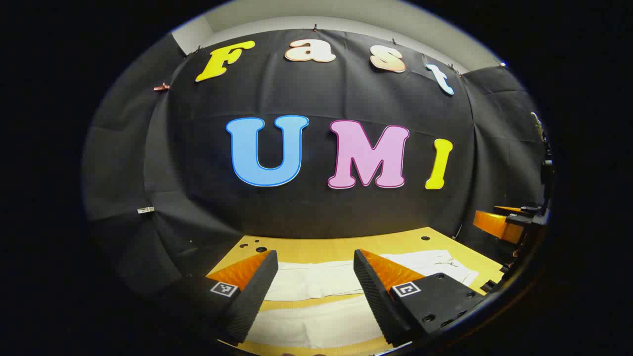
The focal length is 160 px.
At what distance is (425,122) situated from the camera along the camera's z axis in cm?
58.4

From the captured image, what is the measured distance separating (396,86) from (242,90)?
68.3cm

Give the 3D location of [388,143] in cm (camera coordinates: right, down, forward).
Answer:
(30.5, -18.2, 59.5)

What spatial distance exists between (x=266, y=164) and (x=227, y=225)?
0.452m

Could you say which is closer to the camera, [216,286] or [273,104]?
[216,286]

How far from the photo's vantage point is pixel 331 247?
69.1 centimetres

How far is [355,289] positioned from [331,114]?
0.712 metres

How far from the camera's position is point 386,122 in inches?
23.05

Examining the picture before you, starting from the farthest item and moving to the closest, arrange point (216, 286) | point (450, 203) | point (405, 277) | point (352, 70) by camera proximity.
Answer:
1. point (450, 203)
2. point (352, 70)
3. point (405, 277)
4. point (216, 286)

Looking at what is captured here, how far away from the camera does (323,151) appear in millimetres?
604

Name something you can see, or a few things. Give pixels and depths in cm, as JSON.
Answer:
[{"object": "yellowish wooden worktop", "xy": [317, 245], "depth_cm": 71.3}]

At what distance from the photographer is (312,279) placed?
0.448 meters

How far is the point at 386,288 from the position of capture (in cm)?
7.2

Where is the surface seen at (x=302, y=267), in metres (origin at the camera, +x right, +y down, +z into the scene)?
(-0.050, 0.375, 0.521)

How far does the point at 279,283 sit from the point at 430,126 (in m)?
0.996

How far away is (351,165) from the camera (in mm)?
624

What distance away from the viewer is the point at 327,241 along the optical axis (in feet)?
2.455

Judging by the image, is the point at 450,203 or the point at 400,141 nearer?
the point at 400,141
